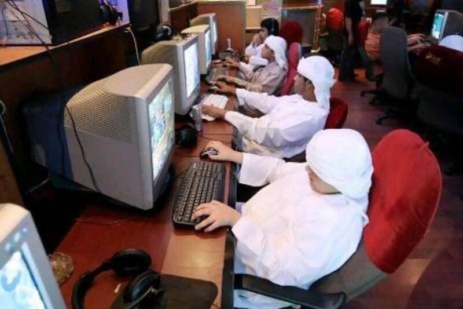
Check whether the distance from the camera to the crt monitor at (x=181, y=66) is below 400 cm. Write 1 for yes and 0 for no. 1
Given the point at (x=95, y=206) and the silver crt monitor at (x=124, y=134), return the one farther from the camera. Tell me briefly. The point at (x=95, y=206) is the farther one.
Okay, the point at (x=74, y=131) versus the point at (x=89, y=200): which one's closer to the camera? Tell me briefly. The point at (x=74, y=131) is nearer the lens.
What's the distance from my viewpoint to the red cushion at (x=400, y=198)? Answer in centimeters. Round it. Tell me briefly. It's roughly 119 cm from the lens.
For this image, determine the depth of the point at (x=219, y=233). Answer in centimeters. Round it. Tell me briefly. Approximately 134 cm.
